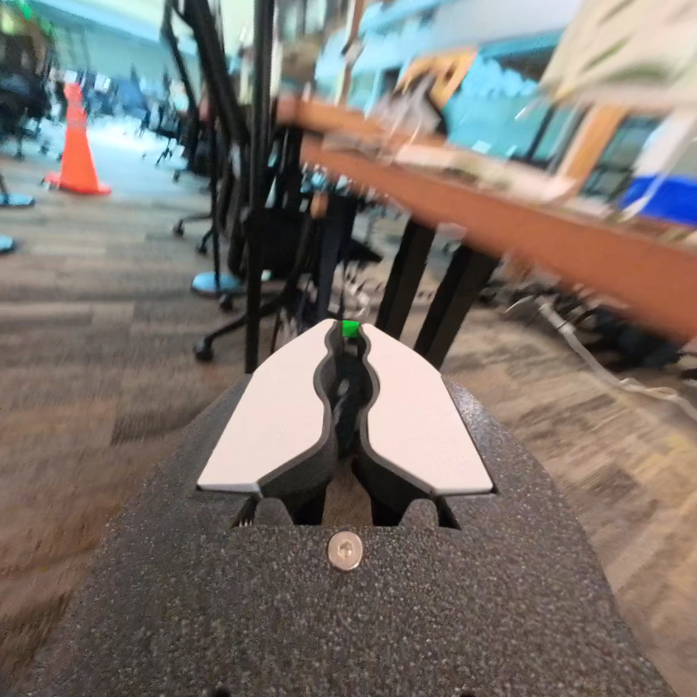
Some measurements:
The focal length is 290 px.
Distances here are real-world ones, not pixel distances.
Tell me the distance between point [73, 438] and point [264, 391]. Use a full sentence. As the crow flies, point [73, 438] to point [264, 391] is 35.5 in.
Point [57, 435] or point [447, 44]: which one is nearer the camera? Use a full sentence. The nearer to the camera, of point [57, 435] and point [447, 44], is point [57, 435].
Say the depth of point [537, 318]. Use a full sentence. Point [537, 318] sits 82.9 in from the camera.
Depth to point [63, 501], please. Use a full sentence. The camera sees point [63, 501] at a depth of 23.3 in.
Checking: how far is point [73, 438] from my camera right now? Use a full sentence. The distance from the camera to point [73, 438] comes out to 27.5 in.
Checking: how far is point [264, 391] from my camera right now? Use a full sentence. The estimated depth of point [264, 391] from the camera is 3.4 in.
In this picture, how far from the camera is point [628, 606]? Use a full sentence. Along the camera's viewing axis, point [628, 606] is 26.0 in out.
